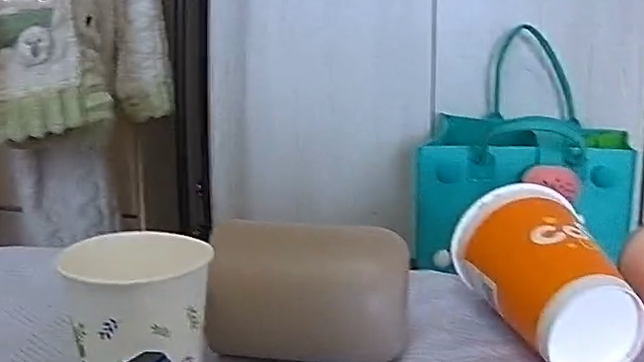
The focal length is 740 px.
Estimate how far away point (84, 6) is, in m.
0.881
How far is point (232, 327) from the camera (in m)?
0.365
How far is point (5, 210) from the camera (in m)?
1.277
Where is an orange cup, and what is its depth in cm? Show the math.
Position in the image: (520, 245)
Opposite edges: (509, 326), (594, 242)
Span in pixels = √((594 - 509)² + (326 - 242)²) = 120 px
True span ≈ 6.7 cm
Distance = focal length × true span / span in pixels = 740 × 6.7 / 120 = 41.3 cm
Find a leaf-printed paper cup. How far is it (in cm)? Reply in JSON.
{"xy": [136, 285], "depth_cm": 27.8}
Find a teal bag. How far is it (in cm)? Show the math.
Position in the image: (470, 156)
Opposite edges: (419, 147), (630, 147)
Span in pixels = 630 - 419 = 211 px
True span ≈ 29.0 cm
Distance = focal length × true span / span in pixels = 740 × 29.0 / 211 = 101.7 cm
